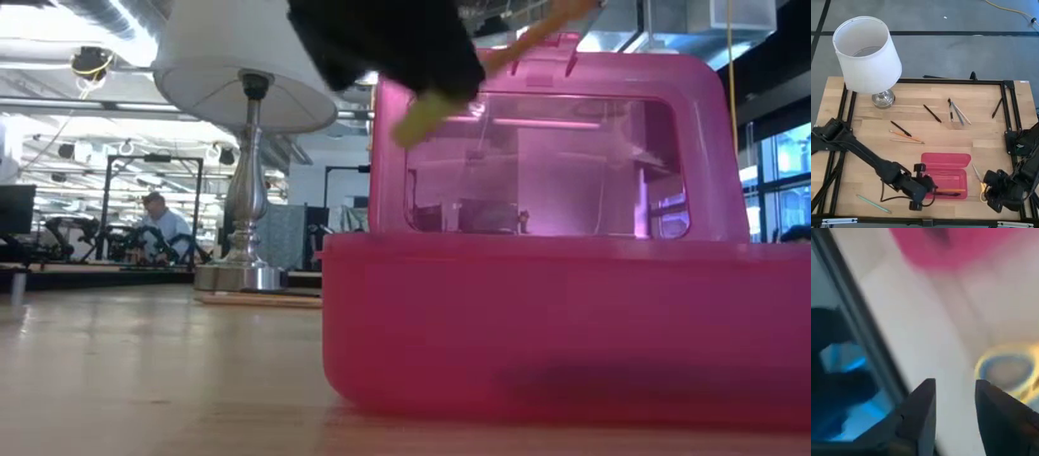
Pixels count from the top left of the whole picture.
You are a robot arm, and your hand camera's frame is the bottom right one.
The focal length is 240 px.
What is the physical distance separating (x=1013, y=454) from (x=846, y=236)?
0.796 ft

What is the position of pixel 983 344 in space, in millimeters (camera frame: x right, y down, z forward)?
(46, 2, 188)

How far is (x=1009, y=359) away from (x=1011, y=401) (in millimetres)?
111

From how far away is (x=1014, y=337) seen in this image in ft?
0.58

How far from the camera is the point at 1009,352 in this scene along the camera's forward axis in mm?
175

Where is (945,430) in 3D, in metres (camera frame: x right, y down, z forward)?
(0.018, 0.077, 0.209)

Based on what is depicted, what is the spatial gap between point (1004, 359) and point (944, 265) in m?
0.09

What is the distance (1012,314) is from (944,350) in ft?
0.20

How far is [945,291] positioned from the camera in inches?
7.85

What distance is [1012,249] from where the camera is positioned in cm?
17.2

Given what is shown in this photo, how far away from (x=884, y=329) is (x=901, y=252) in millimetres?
70

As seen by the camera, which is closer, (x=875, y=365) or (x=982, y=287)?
(x=982, y=287)

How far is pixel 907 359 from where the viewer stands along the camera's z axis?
221 millimetres

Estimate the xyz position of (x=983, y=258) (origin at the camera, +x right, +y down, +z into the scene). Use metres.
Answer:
(0.045, -0.063, 0.182)

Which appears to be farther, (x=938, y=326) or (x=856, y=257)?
(x=856, y=257)

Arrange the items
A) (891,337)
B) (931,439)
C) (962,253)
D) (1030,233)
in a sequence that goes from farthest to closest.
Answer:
(891,337)
(962,253)
(1030,233)
(931,439)

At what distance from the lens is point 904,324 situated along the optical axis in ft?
0.72

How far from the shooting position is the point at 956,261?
19.2 cm

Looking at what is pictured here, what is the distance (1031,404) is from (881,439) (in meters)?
0.15

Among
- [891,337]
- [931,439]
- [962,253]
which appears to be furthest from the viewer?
[891,337]

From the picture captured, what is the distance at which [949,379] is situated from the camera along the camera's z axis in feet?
0.67

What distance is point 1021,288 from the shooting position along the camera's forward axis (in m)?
0.17

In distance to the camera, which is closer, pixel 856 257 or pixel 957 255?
pixel 957 255
